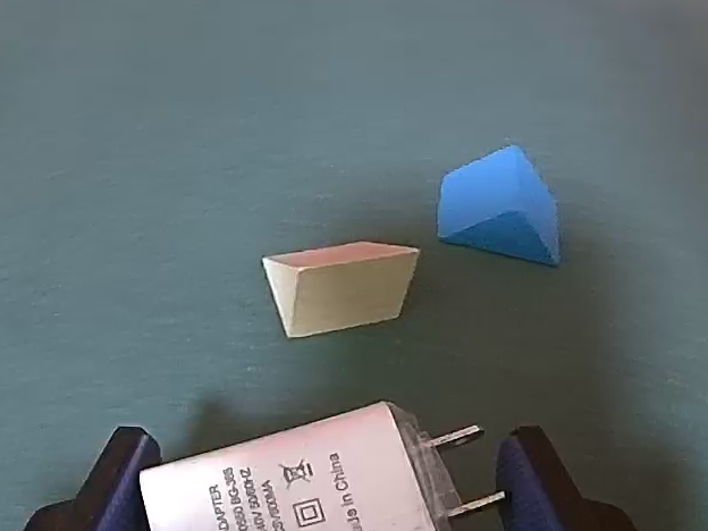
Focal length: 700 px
the white block @ <345, 285> real-world length = 3.5cm
the blue block @ <497, 203>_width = 3.6cm
3D distance between the blue block @ <497, 203> and the white block @ <345, 285> = 5.7cm
the white power adapter @ <320, 516> distance to camera = 10.1cm
the white block @ <345, 285> depth value = 17.0cm
the blue block @ <497, 203> observed depth = 19.8cm
